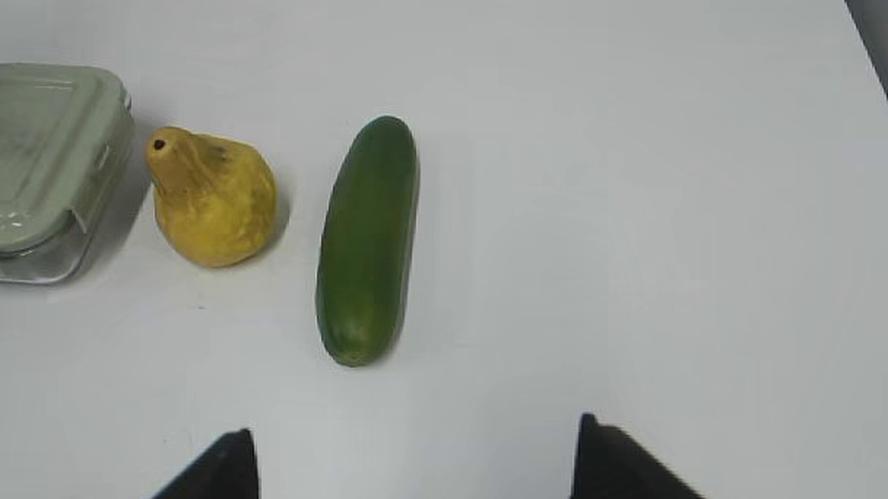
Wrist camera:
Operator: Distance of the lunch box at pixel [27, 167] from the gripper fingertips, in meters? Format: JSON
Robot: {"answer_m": 0.352}
